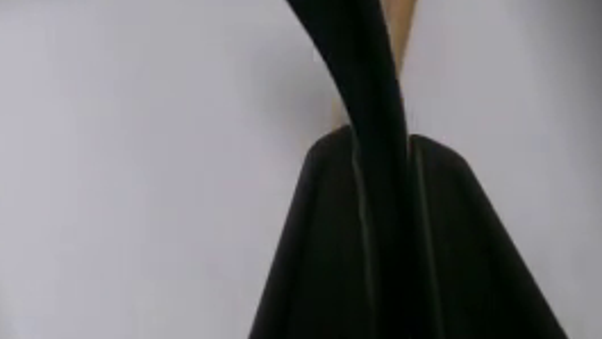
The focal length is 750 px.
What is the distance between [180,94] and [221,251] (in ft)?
0.170

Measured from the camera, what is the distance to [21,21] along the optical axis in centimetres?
23.9

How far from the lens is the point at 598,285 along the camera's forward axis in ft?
0.759

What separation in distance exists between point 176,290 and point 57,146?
5.9 cm

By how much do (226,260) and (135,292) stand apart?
1.13 inches

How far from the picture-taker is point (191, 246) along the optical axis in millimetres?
228

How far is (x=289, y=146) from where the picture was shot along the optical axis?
0.231 metres

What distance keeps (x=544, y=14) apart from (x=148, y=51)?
13.4 cm

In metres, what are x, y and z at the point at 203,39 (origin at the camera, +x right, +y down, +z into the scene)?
(-0.031, -0.041, 0.239)

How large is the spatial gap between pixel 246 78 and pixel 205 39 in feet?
0.060

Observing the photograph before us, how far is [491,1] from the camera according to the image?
253 millimetres

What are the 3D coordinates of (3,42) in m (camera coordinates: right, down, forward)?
(-0.094, -0.040, 0.238)

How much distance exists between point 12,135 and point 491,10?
16.2 centimetres

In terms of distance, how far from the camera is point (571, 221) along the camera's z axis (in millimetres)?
236

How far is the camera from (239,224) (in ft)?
0.751

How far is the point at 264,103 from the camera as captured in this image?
9.22 inches

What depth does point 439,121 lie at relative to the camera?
24.2cm

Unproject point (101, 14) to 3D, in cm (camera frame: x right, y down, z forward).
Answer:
(-6.4, -4.9, 24.0)
